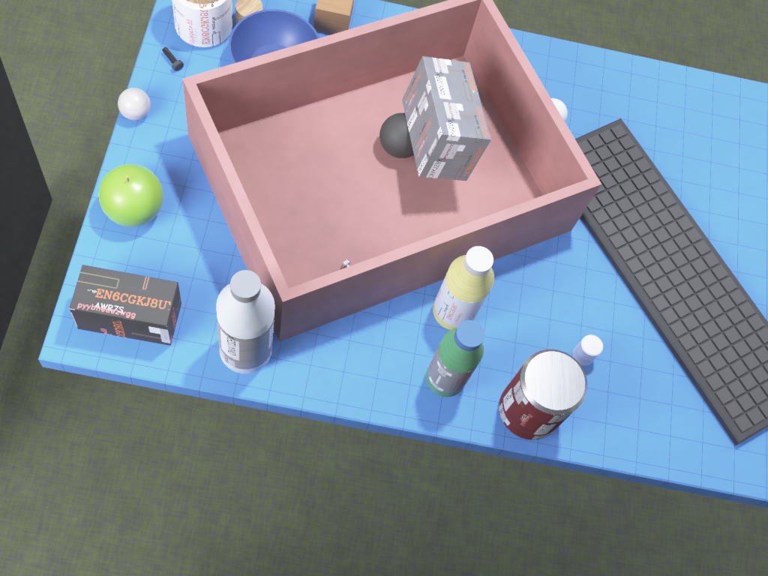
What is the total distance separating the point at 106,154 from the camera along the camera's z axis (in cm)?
124.2

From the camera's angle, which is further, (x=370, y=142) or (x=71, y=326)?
(x=370, y=142)

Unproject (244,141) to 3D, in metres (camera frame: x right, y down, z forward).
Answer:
(-0.176, -0.185, 1.270)

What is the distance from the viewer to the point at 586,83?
137.7 centimetres

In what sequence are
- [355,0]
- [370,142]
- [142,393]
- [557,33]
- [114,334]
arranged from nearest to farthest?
[114,334]
[370,142]
[355,0]
[142,393]
[557,33]

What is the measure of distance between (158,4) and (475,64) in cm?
43.0

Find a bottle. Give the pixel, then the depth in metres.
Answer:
[245,323], 1.025 metres

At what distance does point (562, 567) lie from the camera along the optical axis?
1961 mm

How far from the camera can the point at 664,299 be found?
123.8cm

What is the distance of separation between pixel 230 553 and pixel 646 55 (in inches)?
60.96

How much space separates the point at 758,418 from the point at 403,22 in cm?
63.8

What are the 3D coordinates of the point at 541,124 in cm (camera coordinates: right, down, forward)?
(19.2, -20.0, 123.2)

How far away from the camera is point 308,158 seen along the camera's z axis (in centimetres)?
127.2

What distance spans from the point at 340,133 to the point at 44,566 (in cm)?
106.1

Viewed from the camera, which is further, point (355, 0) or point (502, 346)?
point (355, 0)

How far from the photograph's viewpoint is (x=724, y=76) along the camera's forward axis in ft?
4.631

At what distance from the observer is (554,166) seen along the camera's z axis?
4.060ft

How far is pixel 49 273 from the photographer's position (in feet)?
6.799
